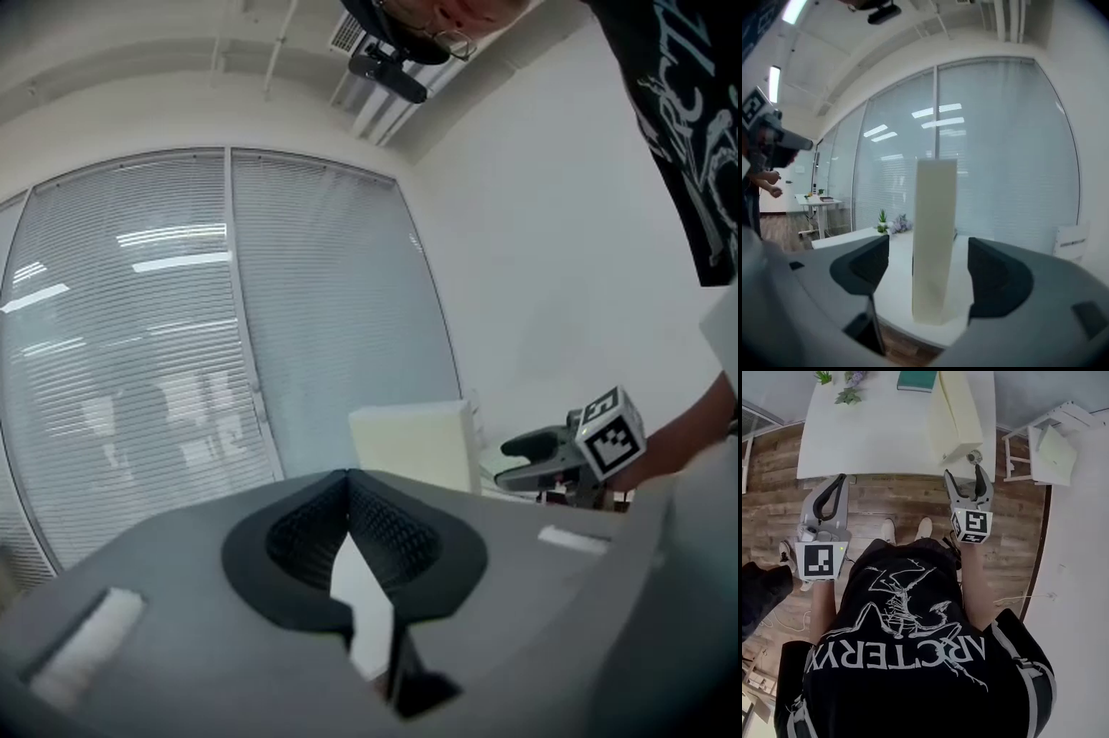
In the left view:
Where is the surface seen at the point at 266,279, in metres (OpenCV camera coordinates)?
(-0.386, -0.348, 0.745)

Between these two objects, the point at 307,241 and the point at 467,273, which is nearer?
the point at 307,241

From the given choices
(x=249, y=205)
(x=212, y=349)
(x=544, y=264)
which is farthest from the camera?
(x=544, y=264)

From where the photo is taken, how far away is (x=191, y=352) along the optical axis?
1.881ft

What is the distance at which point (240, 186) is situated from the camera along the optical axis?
699 millimetres

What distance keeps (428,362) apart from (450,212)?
1.093 m

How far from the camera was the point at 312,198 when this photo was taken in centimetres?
89.4

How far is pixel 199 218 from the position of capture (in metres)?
0.598

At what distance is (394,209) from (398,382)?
1.103m

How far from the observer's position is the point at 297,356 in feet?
2.558

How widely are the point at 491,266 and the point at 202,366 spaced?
1.526 meters

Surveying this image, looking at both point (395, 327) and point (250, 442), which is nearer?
point (250, 442)

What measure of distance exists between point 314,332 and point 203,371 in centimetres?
42.6

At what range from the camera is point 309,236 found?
0.864m

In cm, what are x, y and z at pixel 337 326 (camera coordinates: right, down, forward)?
(-12.9, -17.8, 89.0)

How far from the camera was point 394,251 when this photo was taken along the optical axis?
1.143 meters

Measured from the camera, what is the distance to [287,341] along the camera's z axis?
2.510 feet

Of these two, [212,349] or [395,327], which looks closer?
[212,349]

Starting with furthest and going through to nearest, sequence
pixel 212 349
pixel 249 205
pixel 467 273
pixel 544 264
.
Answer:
pixel 467 273 > pixel 544 264 > pixel 249 205 > pixel 212 349

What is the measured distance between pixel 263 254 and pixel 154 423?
720mm

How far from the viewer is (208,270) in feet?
2.025

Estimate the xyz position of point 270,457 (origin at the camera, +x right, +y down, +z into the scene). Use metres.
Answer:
(-0.336, 0.307, 0.673)

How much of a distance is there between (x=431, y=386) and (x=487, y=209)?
1.183m
